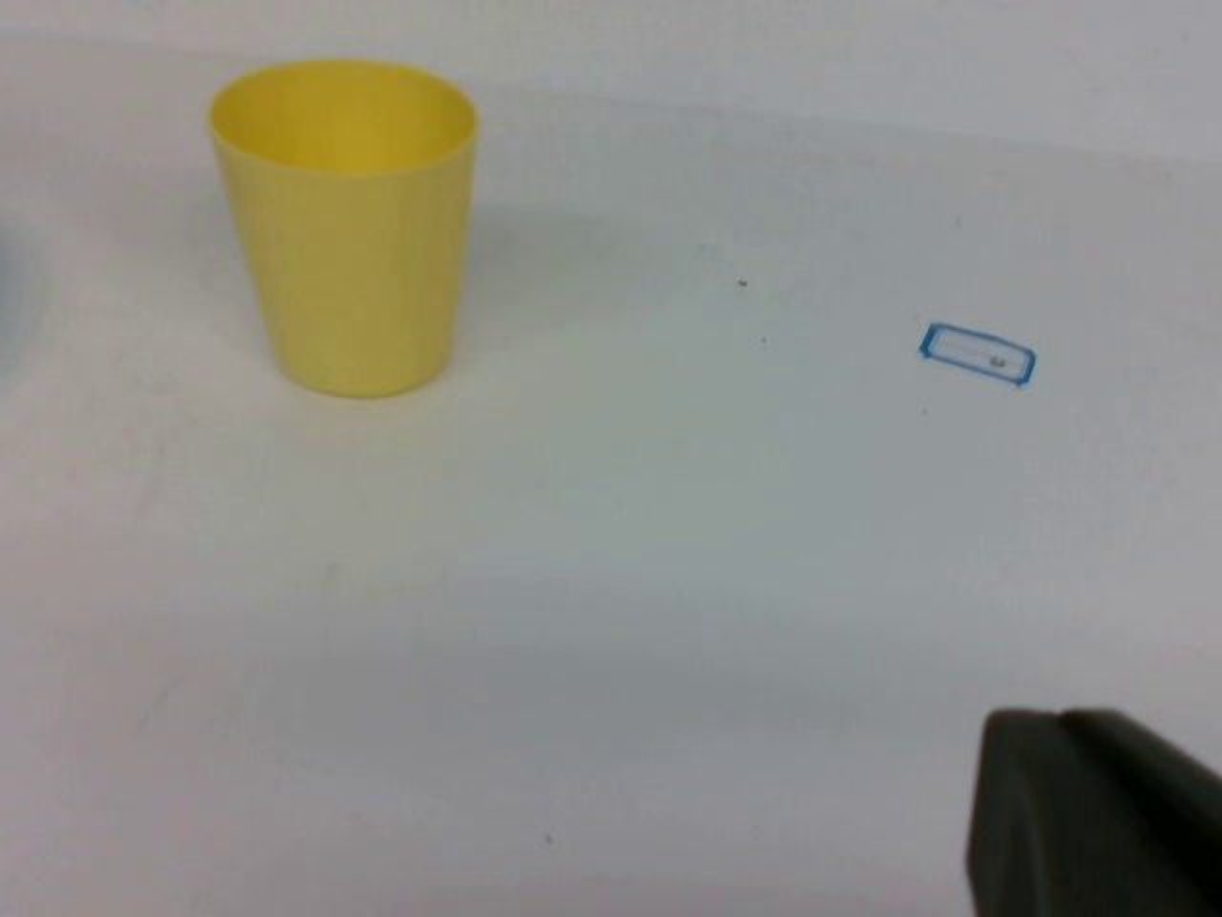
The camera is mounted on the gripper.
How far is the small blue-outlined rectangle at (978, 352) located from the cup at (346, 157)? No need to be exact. About 23cm
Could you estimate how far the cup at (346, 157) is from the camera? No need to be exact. About 38cm
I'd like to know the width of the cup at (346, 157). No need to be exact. About 7cm
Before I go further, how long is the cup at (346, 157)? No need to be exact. About 11cm
